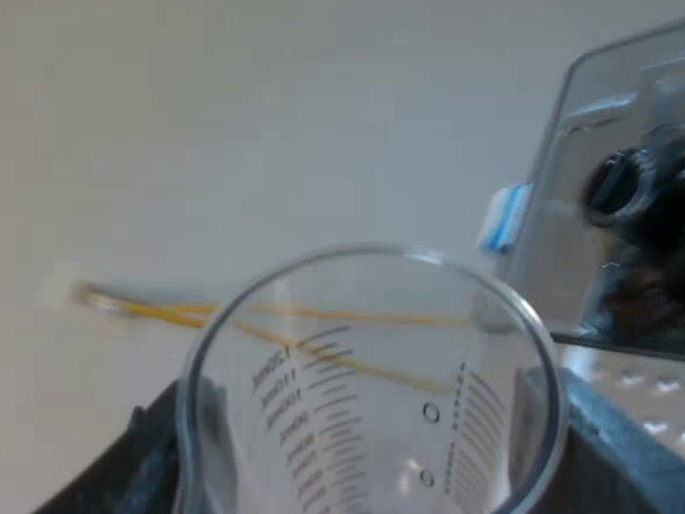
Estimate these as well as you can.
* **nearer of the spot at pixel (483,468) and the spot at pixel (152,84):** spot at pixel (483,468)
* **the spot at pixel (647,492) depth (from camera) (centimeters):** 7.7
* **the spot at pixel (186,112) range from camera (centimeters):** 88.9
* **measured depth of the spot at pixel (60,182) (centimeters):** 89.0
